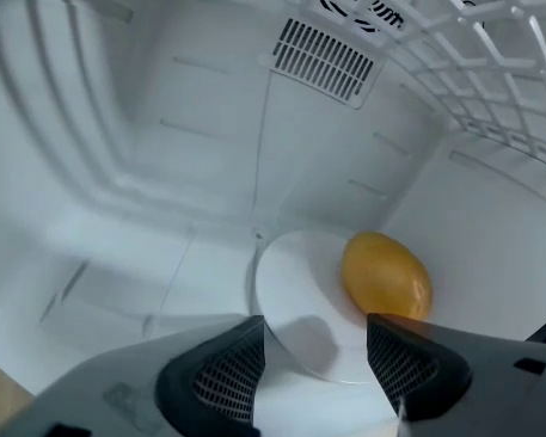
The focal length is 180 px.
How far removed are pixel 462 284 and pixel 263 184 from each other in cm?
21.6

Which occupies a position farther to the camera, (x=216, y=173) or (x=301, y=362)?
(x=216, y=173)

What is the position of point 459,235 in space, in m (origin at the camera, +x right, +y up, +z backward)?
(0.167, -0.014, -0.109)

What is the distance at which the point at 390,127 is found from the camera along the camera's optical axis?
0.16 metres

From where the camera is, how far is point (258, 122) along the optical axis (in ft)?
0.52

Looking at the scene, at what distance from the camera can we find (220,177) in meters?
0.18

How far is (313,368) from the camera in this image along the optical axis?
7.9 cm

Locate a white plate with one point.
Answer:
(295, 294)

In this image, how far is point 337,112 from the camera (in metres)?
0.15

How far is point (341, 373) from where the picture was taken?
78 millimetres

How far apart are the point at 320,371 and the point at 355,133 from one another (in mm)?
204

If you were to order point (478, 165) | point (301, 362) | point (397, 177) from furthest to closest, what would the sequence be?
1. point (397, 177)
2. point (478, 165)
3. point (301, 362)

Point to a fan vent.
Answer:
(325,55)

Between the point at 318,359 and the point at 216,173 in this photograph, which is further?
the point at 216,173

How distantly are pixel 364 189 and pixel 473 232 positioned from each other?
12.6cm

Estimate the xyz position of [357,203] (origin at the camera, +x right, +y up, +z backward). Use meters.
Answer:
(0.103, 0.019, -0.204)

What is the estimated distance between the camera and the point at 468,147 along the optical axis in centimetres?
11.9

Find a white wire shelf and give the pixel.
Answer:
(504, 79)

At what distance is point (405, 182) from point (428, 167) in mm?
35

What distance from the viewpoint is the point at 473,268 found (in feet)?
0.29
